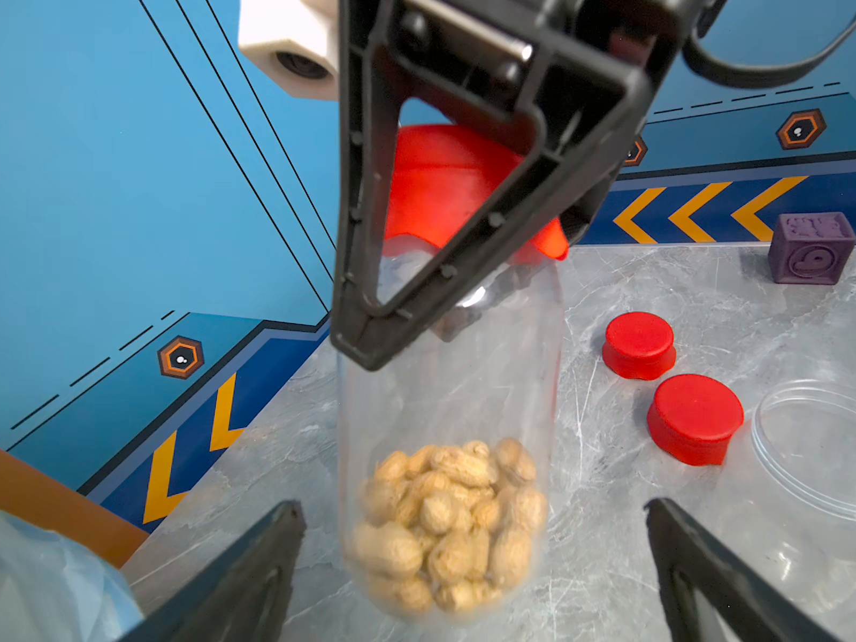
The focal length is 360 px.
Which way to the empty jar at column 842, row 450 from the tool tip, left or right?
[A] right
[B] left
A
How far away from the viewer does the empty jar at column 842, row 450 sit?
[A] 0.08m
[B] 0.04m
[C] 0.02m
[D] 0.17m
D
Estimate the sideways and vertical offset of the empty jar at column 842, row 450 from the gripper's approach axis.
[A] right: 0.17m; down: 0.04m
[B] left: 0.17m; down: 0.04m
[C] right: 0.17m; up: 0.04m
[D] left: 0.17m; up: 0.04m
A
